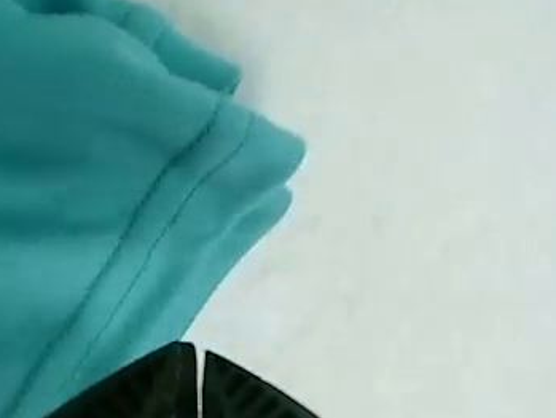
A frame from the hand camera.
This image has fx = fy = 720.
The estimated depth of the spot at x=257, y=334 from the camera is 17 centimeters.
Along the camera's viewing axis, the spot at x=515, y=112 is 17 centimeters out.
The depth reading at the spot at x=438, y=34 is 16 centimeters.
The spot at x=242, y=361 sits 17 centimeters from the camera.
